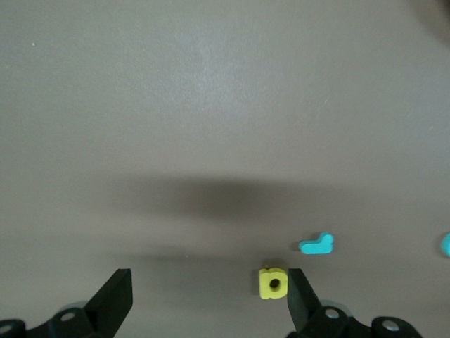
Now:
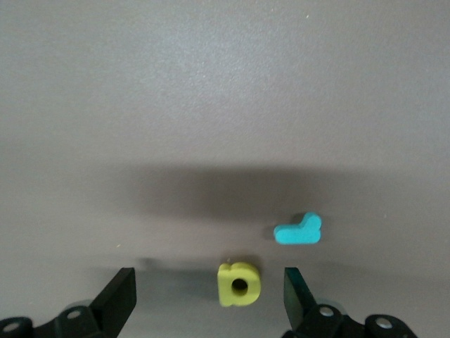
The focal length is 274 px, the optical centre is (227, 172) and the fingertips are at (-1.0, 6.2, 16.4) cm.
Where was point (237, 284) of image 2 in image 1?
[273, 283]
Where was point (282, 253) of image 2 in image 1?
[304, 261]
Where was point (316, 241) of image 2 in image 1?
[329, 252]
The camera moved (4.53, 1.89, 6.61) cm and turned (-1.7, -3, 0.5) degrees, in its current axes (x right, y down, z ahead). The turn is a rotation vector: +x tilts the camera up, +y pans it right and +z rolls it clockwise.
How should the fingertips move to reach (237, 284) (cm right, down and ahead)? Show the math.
In image 1: (273, 283)
Lens distortion: small
Corrected for the turn = (273, 283) rotated by (1.7, 3, -0.5) degrees = (288, 274)
Shift in x = 288 − 237 = 51 px
Pixels from centre = 288 − 227 = 61 px
Depth = (focal length × move right − pixels from centre × move ahead) ÷ shift = (274 × 4.53 − 61 × 6.61) ÷ 51 = (1241.22 − 403.21) ÷ 51 = 838.01 ÷ 51 = 16.4 cm
Right of the camera = (x − centre x) × depth ÷ focal length = (237 − 227) × 16.4 ÷ 274 = 0.6 cm
Down from the camera = (y − centre y) × depth ÷ focal length = (284 − 172) × 16.4 ÷ 274 = 6.7 cm
Offset = (right, down, depth) − fingertips = (0.6, 6.7, 16.4) − (-1.0, 6.2, 16.4) = (1.6, 0.5, 0.0) cm
Would the fingertips close on that exact spot? yes
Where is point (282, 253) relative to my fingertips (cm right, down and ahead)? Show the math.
In image 1: (304, 261)
Lens distortion: small
Corrected for the turn = (304, 261) rotated by (1.7, 3, -0.5) degrees = (320, 253)
Shift in x = 320 − 282 = 38 px
Pixels from centre = 320 − 227 = 93 px
Depth = (focal length × move right − pixels from centre × move ahead) ÷ shift = (274 × 4.53 − 93 × 6.61) ÷ 38 = (1241.22 − 614.73) ÷ 38 = 626.49 ÷ 38 = 16.5 cm
Right of the camera = (x − centre x) × depth ÷ focal length = (282 − 227) × 16.5 ÷ 274 = 3.3 cm
Down from the camera = (y − centre y) × depth ÷ focal length = (253 − 172) × 16.5 ÷ 274 = 4.9 cm
Offset = (right, down, depth) − fingertips = (3.3, 4.9, 16.5) − (-1.0, 6.2, 16.4) = (4.3, -1.3, 0.1) cm
Would the fingertips close on that exact spot? maybe
